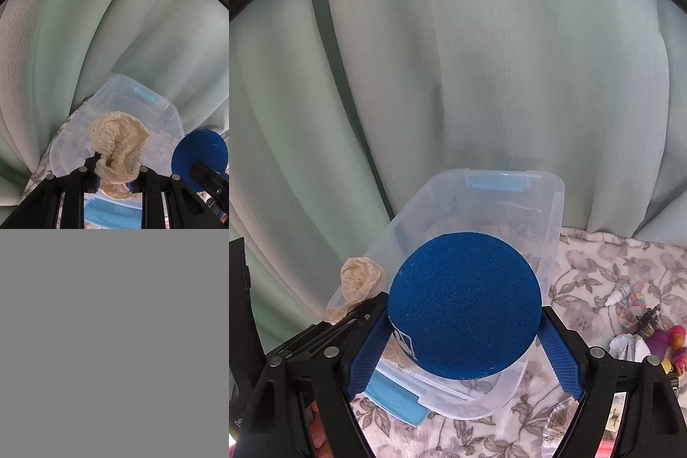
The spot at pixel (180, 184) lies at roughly five centimetres from the camera.
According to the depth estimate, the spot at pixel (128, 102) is thirty-five centimetres from the camera.
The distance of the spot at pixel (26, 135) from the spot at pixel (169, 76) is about thirty-nine centimetres.
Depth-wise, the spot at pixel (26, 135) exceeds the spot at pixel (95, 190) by eight centimetres.
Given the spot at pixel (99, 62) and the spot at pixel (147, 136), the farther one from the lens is the spot at pixel (99, 62).
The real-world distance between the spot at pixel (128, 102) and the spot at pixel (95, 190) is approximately thirty-one centimetres.
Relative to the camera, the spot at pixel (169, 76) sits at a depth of twenty-nine centimetres.
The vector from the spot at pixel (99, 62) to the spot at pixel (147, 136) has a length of twenty-five centimetres.
